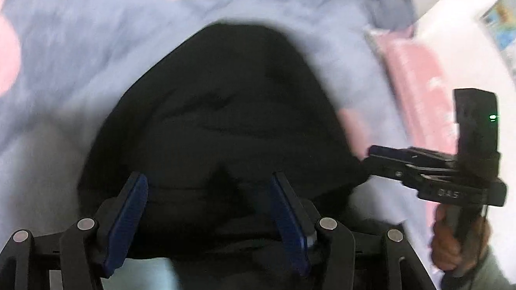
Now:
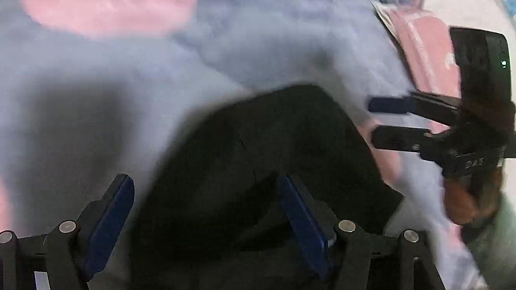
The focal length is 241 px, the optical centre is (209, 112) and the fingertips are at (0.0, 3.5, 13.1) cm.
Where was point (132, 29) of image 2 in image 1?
out of view
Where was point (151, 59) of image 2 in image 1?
[163, 10]
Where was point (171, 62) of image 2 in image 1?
[178, 15]
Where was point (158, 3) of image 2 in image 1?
out of view
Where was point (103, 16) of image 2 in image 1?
out of view
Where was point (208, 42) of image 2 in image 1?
[209, 10]
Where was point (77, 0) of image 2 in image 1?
out of view
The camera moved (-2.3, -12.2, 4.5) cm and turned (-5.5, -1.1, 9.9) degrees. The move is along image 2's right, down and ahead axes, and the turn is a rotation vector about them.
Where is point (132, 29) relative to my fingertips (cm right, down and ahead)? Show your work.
In image 1: out of view, so can't triangulate
Depth ≈ 20.1 cm
Right of the camera ≈ -6.9 cm
Down from the camera ≈ -7.5 cm
From the fingertips = (right, down, depth) - fingertips = (-6.9, -7.5, 20.1) - (0.0, 3.5, 13.1) = (-6.9, -11.0, 7.0) cm
Between the fingers? no
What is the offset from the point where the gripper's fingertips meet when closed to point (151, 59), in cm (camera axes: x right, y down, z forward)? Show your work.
In image 1: (163, 10)
Lens distortion: too large to triangulate
Depth ≈ 20.0 cm
Right of the camera ≈ -5.0 cm
Down from the camera ≈ -4.5 cm
From the fingertips = (right, down, depth) - fingertips = (-5.0, -4.5, 20.0) - (0.0, 3.5, 13.1) = (-5.0, -8.0, 6.9) cm
Between the fingers? no
